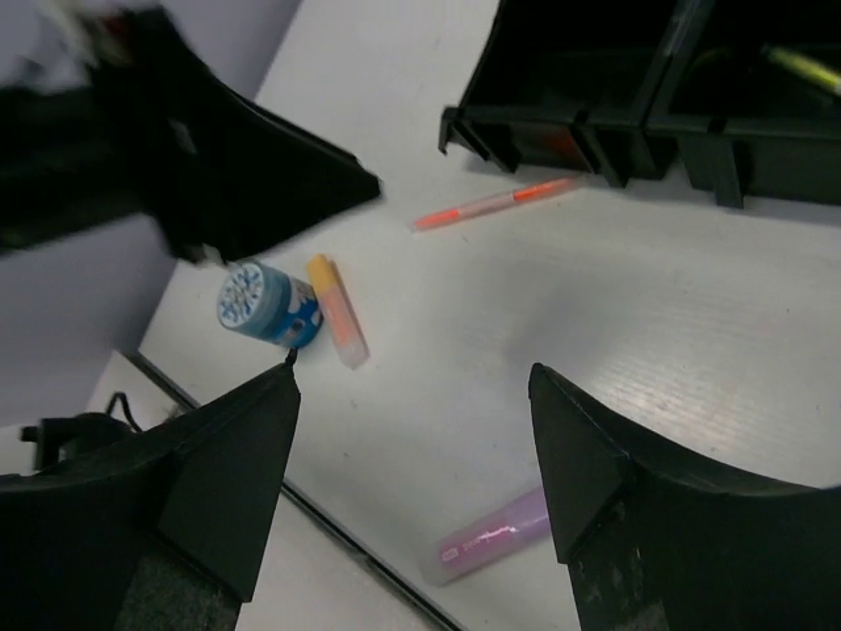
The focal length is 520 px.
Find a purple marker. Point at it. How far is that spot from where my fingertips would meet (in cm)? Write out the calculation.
Where the fingertips would meet: at (411, 378), depth ≈ 14.9 cm
Purple marker: at (518, 525), depth ≈ 29.6 cm
Forward = object depth - fingertip depth = 29.6 - 14.9 = 14.7 cm
Right of the fingertips ≈ 5.5 cm
Down from the fingertips ≈ 10.4 cm
Distance = √(forward² + right² + down²) = √(14.7² + 5.5² + 10.4²) = 18.8 cm
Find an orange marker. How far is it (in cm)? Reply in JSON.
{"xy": [553, 187], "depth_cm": 37.0}
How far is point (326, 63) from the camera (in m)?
0.61
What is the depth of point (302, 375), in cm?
46.6
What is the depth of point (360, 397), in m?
0.42
